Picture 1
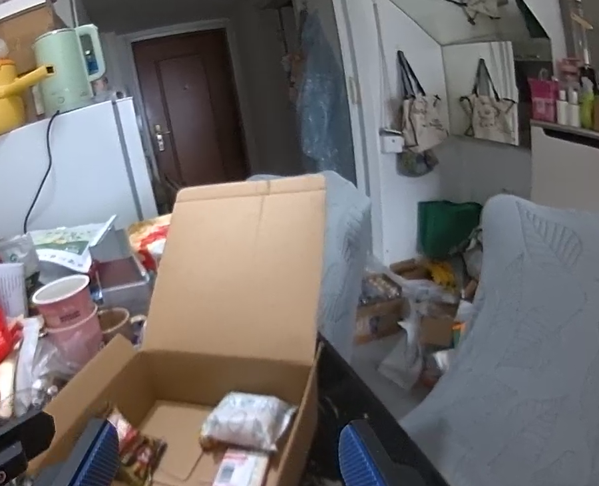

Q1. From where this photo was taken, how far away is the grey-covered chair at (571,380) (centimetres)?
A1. 50.1 centimetres

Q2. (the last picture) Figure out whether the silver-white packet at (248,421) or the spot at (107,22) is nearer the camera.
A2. The silver-white packet at (248,421)

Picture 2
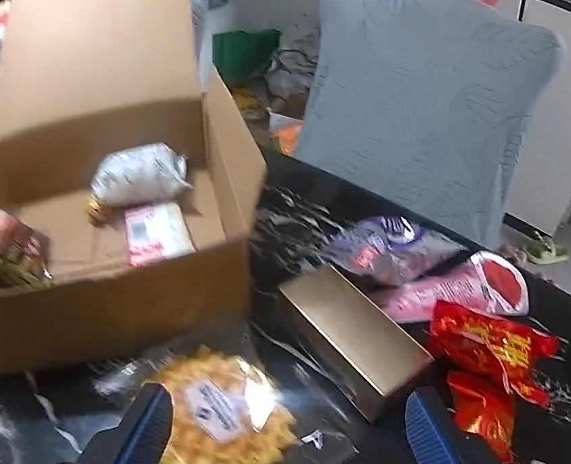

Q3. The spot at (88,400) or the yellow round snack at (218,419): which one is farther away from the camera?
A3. The spot at (88,400)

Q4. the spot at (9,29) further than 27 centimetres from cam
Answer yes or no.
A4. Yes

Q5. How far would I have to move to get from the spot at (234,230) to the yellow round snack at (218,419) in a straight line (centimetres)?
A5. 13.0 centimetres

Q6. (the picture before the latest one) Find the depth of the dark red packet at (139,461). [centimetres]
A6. 37.7 centimetres

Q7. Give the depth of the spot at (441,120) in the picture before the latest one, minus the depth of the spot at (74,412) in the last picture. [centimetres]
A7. 189.8 centimetres

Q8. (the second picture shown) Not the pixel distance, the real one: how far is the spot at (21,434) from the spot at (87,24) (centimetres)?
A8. 41.2 centimetres

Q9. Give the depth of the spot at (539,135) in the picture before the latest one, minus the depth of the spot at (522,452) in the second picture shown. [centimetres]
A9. 121.7 centimetres

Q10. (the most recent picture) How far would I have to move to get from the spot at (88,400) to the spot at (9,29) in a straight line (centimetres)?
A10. 42.8 centimetres

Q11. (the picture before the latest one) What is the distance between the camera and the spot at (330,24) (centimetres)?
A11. 191.3 centimetres

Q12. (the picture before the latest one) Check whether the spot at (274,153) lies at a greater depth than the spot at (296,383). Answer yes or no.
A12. Yes

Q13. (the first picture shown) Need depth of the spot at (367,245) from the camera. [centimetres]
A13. 72.2 centimetres

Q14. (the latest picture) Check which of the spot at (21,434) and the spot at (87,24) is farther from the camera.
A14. The spot at (87,24)

